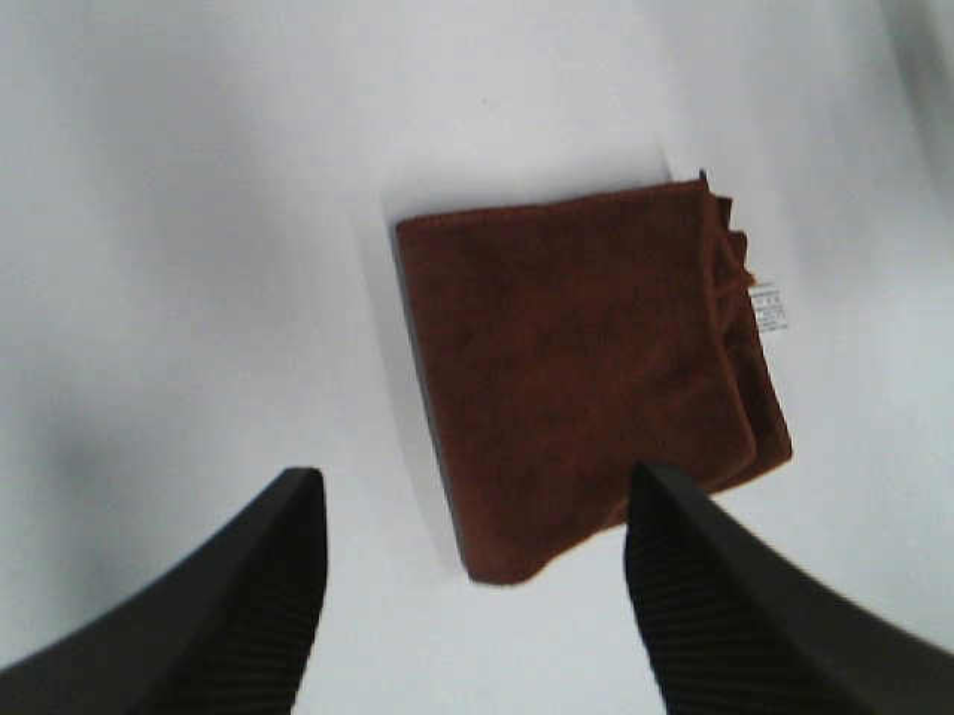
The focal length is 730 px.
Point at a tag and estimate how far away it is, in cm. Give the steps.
Location: (766, 301)
Opposite edges: (762, 283), (773, 329)
Size in pixels = √((773 − 762)² + (329 − 283)²) = 47 px
Real size ≈ 2.4 cm
Depth = focal length × real size / size in pixels = 730 × 2.4 / 47 = 37.3 cm
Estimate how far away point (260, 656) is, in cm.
8.8
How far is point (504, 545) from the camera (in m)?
0.298
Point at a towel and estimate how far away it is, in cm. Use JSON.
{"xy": [585, 331], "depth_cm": 31.0}
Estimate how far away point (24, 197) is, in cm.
24.9
